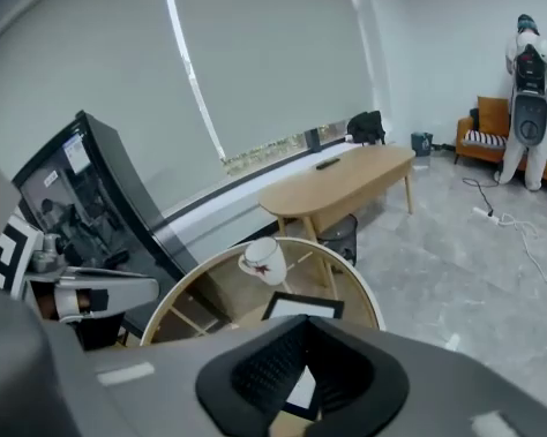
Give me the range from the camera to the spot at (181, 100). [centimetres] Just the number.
100.5
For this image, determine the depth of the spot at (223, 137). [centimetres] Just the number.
119.9
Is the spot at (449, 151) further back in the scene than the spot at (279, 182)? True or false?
true
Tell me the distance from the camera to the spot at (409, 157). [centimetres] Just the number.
76.4
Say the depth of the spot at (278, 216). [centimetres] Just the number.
69.8
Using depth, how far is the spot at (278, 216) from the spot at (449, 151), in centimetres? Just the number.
281.9
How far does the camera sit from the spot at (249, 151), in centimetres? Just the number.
133.5
